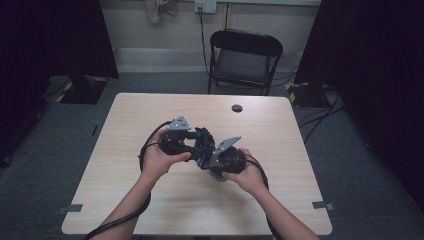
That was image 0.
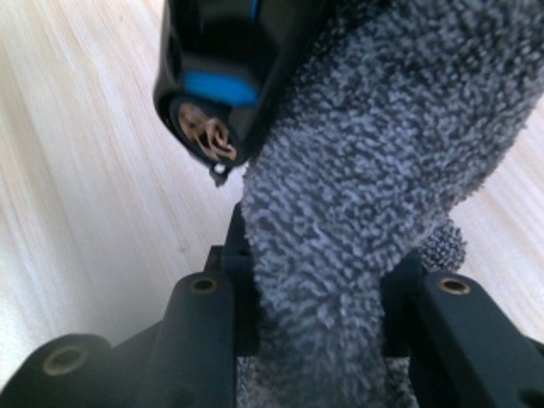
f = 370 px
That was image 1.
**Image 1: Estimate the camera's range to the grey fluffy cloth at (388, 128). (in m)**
About 0.067 m.

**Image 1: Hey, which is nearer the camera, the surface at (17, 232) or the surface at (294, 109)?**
The surface at (294, 109).

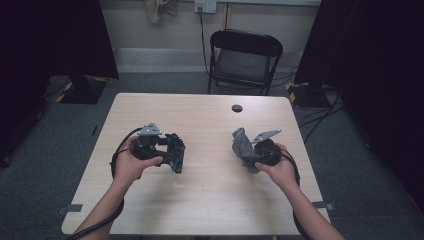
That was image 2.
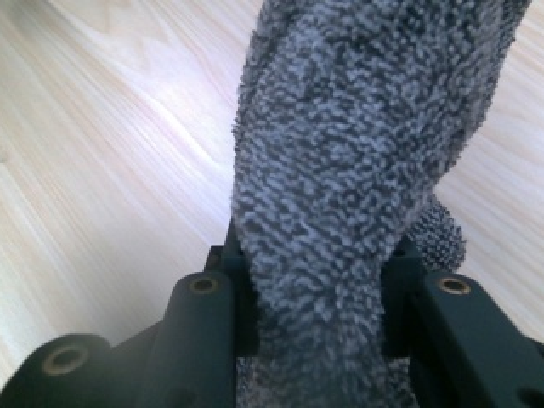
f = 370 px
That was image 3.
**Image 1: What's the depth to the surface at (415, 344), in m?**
About 0.073 m.

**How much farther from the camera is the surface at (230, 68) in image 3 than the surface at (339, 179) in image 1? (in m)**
0.141 m.

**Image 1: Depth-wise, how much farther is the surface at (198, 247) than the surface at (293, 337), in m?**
About 0.097 m.

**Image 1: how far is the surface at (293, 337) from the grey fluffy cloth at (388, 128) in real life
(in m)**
About 0.043 m.

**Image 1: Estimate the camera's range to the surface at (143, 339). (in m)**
About 0.066 m.

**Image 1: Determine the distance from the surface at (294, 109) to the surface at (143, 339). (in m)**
About 0.051 m.

